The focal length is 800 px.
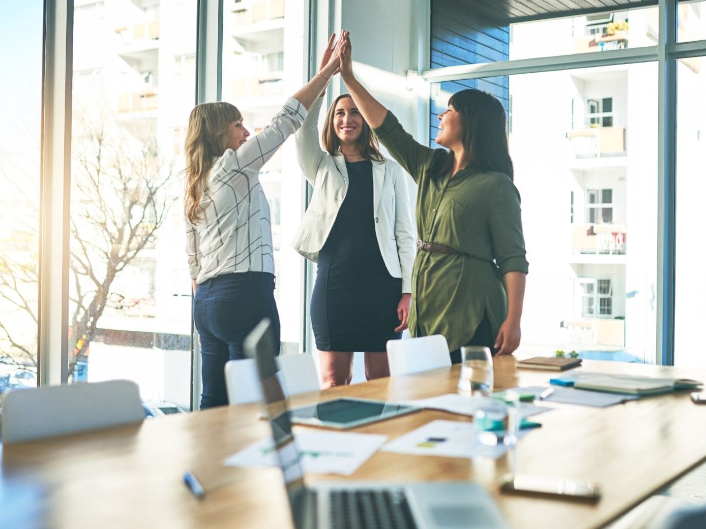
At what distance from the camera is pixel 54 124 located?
3.33 meters

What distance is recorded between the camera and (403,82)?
5.64m

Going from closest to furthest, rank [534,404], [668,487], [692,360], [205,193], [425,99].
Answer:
[668,487] < [534,404] < [205,193] < [692,360] < [425,99]

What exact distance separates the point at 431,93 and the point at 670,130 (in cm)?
172

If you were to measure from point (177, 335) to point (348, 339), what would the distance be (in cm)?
119

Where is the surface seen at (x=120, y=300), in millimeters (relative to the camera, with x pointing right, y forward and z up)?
(-1075, 3717, -165)

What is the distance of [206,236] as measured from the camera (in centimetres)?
288

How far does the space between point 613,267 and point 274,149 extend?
9.61ft

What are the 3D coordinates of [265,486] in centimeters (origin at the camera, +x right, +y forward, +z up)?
(-13, 119, -33)

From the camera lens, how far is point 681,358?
486cm

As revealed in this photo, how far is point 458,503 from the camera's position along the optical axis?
1.09 metres

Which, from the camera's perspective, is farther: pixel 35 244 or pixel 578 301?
pixel 578 301

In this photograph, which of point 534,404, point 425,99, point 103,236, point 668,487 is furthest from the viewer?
point 425,99

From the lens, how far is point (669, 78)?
15.8 feet

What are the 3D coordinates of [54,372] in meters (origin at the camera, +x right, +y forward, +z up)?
(-1.23, 3.31, -0.45)

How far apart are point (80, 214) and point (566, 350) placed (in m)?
3.21

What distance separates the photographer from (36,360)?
130 inches

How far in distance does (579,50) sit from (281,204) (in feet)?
7.17

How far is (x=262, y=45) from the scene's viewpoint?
4.68 metres

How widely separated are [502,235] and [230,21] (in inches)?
97.1

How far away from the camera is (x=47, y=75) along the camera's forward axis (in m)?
3.32

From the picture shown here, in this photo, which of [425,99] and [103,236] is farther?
[425,99]

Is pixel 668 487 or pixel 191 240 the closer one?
pixel 668 487
